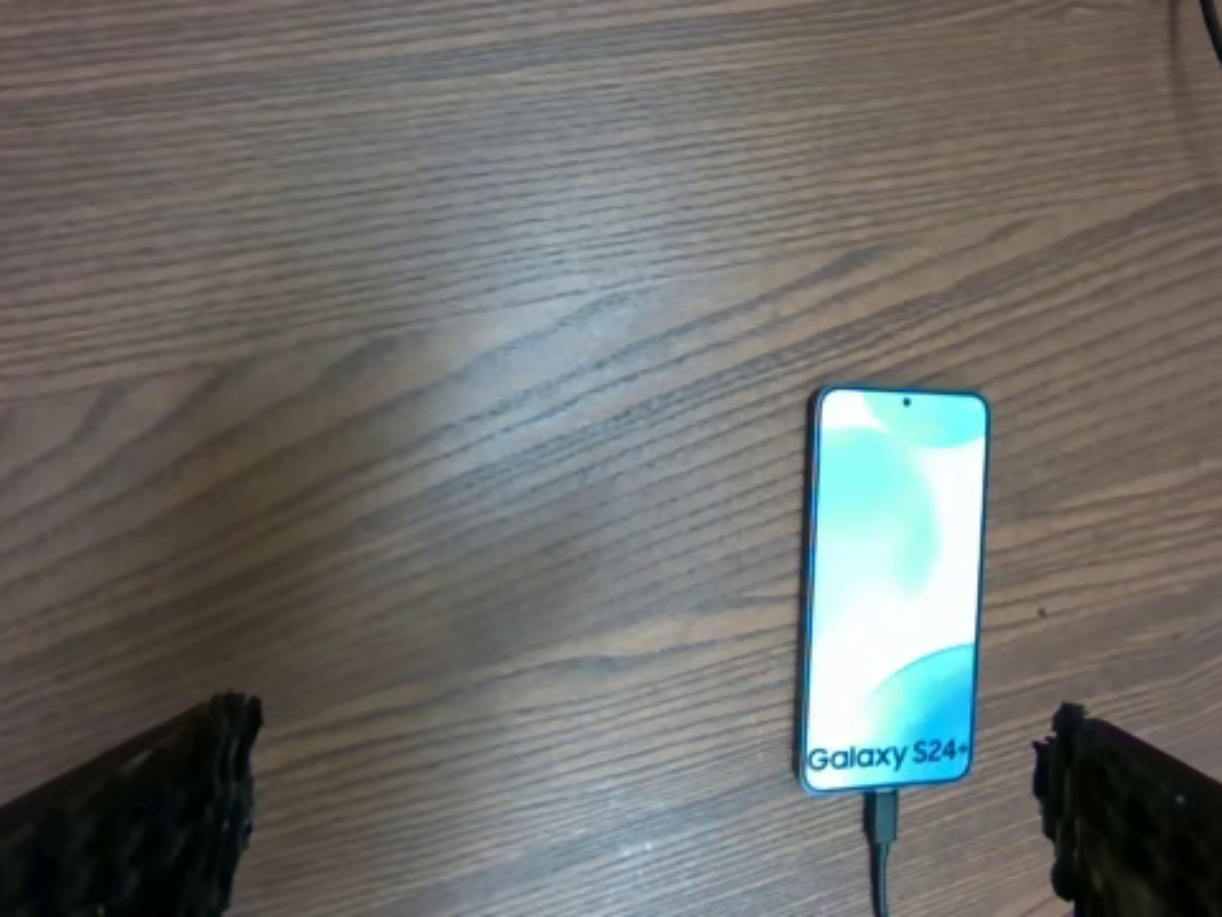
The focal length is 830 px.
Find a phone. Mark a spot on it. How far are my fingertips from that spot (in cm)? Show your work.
Where the fingertips would meet: pixel (653, 753), depth ≈ 9.5 cm
Phone: pixel (899, 436), depth ≈ 32.1 cm
Ahead = object depth − fingertip depth = 32.1 − 9.5 = 22.6 cm
Right of the fingertips ≈ 9.3 cm
Down from the fingertips ≈ -4.3 cm
Straight-line distance = √(ahead² + right² + down²) = √(22.6² + 9.3² + (-4.3)²) = 24.8 cm
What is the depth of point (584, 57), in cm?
29.3
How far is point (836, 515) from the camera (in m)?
0.32
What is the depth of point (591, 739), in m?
0.30
